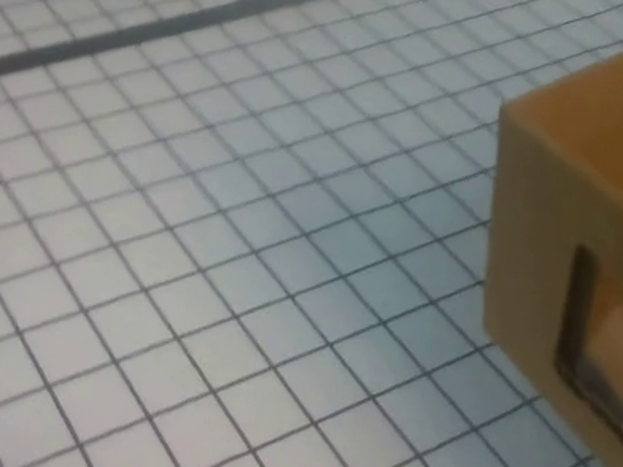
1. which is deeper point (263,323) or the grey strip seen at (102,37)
The more distant is the grey strip seen at (102,37).
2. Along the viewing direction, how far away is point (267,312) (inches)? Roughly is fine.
23 in.
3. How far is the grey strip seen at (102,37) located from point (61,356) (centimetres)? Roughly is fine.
Roughly 34 cm in a straight line.
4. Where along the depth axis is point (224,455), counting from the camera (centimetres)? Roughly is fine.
About 49 cm from the camera.
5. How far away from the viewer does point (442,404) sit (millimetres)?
Depth: 527 mm.
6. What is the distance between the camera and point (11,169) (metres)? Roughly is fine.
Around 0.66 m.
